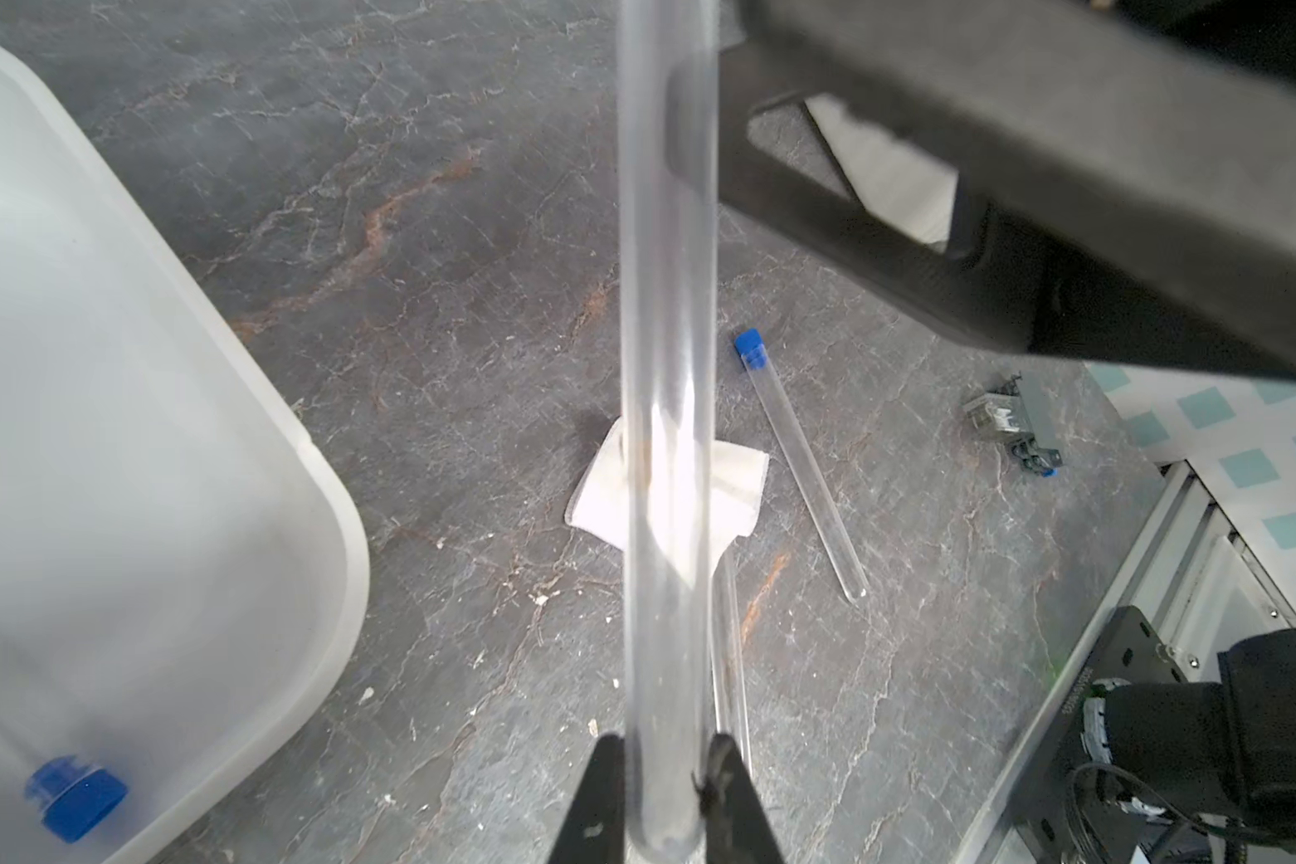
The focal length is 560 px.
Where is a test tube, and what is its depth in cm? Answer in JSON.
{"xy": [749, 345], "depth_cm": 33.3}
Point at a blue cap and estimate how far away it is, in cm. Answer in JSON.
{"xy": [75, 788], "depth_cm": 16.1}
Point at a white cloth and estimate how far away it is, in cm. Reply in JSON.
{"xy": [600, 504], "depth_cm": 26.7}
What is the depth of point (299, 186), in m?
0.263
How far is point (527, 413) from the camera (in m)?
0.270
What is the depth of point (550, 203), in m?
0.321
